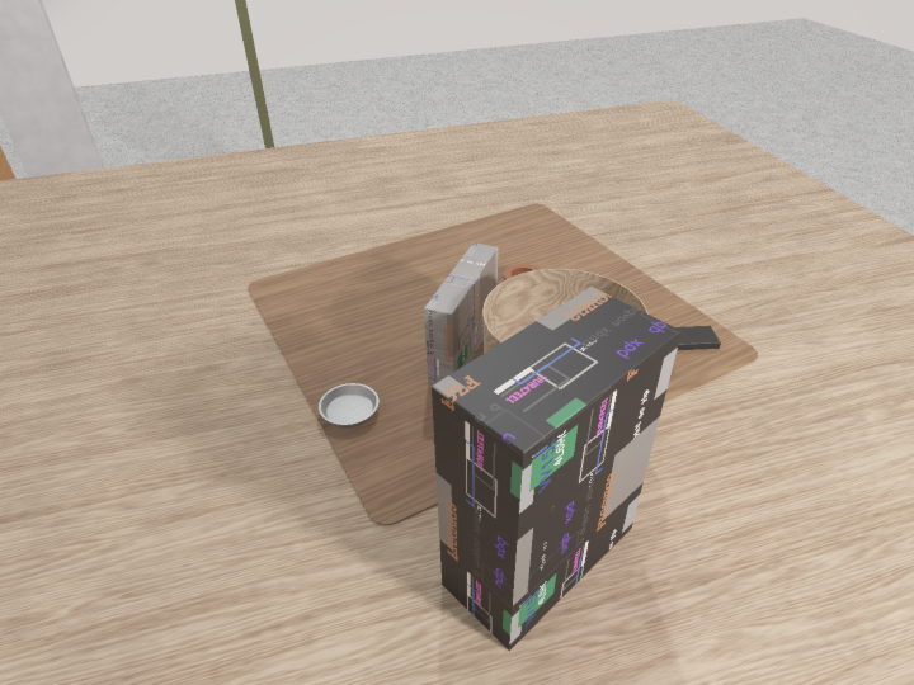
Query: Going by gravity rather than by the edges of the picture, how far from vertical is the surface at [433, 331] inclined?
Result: 0°
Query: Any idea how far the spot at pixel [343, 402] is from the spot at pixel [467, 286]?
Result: 17.5 centimeters
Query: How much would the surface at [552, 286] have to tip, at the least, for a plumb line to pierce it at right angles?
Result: 89°
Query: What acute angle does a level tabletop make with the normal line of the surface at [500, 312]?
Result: 2°
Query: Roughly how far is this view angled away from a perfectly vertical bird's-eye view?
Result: 52°
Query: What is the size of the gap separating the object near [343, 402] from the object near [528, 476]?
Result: 17.7 centimeters
